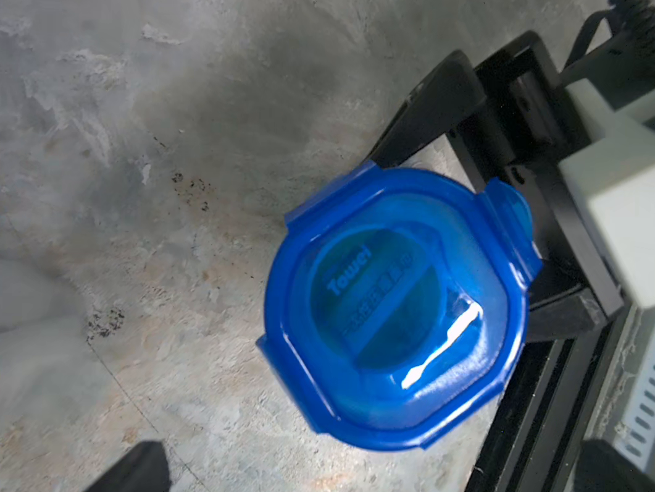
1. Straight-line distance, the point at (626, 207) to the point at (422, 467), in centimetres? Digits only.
25.9
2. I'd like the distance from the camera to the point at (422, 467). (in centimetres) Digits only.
29.3
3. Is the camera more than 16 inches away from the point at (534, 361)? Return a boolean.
False
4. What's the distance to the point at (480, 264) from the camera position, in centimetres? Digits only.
13.6
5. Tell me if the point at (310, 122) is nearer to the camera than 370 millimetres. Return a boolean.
True
